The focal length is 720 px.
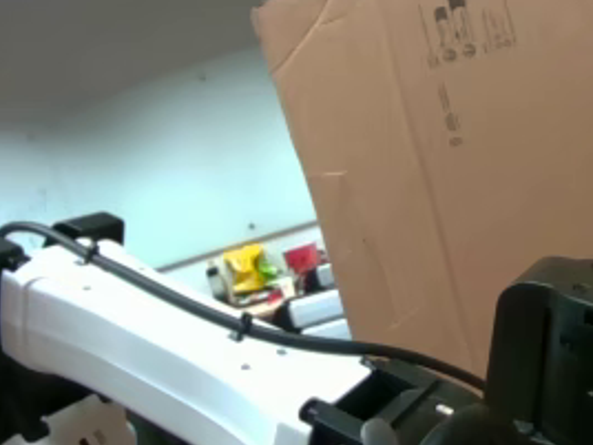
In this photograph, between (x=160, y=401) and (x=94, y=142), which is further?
(x=94, y=142)

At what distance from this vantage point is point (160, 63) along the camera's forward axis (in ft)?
11.92

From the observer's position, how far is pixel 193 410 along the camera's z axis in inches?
12.04

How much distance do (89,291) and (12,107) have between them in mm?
3655

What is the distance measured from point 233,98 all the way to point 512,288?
345.1 cm

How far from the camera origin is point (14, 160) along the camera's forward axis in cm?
373.7

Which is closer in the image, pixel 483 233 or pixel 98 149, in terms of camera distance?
pixel 483 233

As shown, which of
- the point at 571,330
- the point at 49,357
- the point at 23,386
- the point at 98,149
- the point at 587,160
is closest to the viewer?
the point at 571,330

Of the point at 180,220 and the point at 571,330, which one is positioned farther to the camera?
the point at 180,220

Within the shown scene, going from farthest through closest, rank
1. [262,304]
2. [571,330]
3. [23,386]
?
[262,304], [23,386], [571,330]

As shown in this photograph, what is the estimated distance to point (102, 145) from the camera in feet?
12.10

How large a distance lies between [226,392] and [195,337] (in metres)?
0.04

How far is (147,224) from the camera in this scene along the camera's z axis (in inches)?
144.86

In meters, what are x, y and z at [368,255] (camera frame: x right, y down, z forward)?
(0.092, 0.042, 0.897)

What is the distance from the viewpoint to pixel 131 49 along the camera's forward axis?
3646mm

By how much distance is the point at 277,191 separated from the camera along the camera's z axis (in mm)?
3599

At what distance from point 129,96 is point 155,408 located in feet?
11.43

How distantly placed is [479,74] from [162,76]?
2955mm

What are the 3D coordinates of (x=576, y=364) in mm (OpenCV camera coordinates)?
(85, 43, 206)

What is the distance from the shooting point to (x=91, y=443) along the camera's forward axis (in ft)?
1.28

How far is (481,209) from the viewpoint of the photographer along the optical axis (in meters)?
0.86

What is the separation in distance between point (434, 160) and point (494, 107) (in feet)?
0.31

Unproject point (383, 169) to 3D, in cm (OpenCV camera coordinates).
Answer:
(10.9, -6.4, 88.0)
